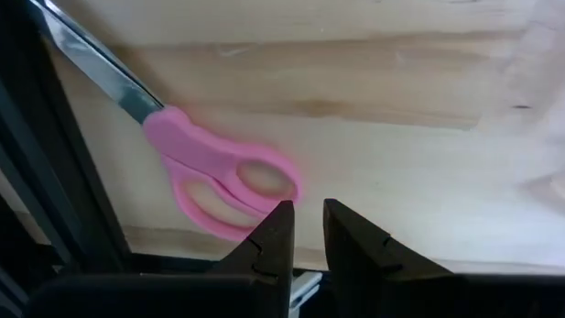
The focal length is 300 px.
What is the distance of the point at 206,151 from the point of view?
134 millimetres

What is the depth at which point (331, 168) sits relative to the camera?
0.14 meters

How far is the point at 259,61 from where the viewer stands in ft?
0.36

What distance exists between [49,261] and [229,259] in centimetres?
21.6

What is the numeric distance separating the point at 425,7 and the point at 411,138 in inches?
1.98

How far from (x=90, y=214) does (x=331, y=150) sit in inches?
5.11

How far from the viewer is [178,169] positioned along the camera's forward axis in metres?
0.14

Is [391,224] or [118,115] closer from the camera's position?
[118,115]

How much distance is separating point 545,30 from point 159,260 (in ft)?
0.74

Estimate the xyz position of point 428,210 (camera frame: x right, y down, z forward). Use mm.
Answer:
(73, 26, 149)

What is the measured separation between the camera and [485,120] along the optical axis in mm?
115

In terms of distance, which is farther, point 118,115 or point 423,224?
point 423,224

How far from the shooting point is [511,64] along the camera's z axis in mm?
101

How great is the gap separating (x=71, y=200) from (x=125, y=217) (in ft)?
0.12

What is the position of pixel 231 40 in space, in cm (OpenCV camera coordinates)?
(-1.8, -4.2, 10.5)

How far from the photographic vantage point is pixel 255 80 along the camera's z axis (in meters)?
0.11

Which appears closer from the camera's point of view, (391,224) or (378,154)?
(378,154)

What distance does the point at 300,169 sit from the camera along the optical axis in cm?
13.9

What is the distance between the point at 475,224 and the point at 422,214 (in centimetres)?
2.9

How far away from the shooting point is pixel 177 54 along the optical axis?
0.11 metres

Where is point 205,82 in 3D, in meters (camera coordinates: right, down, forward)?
(-0.030, -0.030, 0.116)
